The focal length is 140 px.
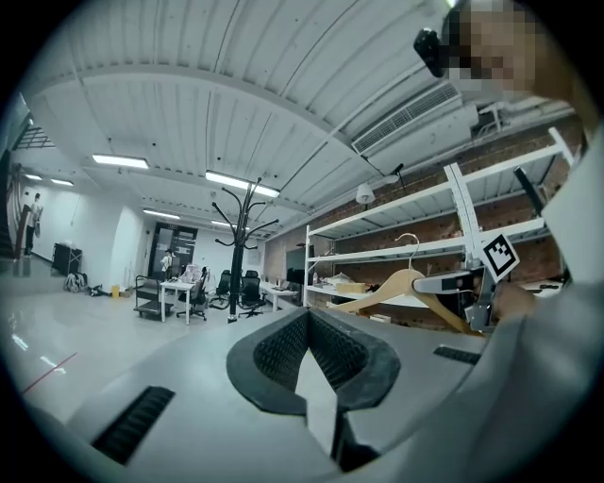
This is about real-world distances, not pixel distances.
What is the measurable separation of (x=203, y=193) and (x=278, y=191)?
2.241 metres

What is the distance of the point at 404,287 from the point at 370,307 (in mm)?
1970

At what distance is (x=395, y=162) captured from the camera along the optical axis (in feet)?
4.918

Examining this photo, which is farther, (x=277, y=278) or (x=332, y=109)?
(x=277, y=278)

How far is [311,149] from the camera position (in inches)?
71.30

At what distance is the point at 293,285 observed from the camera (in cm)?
326.5

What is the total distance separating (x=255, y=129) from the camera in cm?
147.8

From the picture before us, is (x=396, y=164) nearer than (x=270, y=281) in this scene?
Yes

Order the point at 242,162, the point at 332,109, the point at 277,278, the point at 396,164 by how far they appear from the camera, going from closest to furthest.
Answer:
the point at 332,109 < the point at 396,164 < the point at 242,162 < the point at 277,278

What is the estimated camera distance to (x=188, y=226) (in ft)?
15.706

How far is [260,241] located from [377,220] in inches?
202.54

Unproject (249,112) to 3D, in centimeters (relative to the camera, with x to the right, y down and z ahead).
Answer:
(-62.8, -146.2, 123.8)

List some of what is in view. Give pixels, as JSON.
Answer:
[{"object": "hanger", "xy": [394, 286]}]

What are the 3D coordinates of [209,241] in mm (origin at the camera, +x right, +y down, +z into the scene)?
(-3785, 56, 5018)

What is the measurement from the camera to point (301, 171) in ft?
7.591

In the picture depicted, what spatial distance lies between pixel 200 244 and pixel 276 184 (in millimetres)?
4334

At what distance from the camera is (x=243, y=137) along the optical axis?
1.582 meters

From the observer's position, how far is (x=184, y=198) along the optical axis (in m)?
3.167
